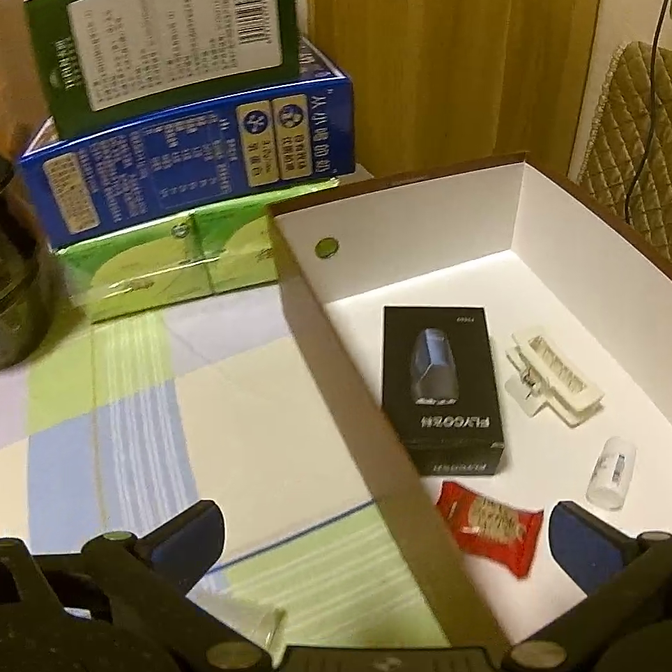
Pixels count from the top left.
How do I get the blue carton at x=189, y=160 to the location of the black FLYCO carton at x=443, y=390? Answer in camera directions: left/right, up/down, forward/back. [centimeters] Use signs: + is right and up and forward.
+19.9, -18.6, -2.4
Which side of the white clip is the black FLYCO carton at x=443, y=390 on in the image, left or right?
left
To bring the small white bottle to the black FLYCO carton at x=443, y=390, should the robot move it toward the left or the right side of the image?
left
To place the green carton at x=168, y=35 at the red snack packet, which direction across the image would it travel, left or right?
right
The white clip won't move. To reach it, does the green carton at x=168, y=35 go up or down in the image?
down
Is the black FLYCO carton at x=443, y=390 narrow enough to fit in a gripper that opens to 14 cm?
yes
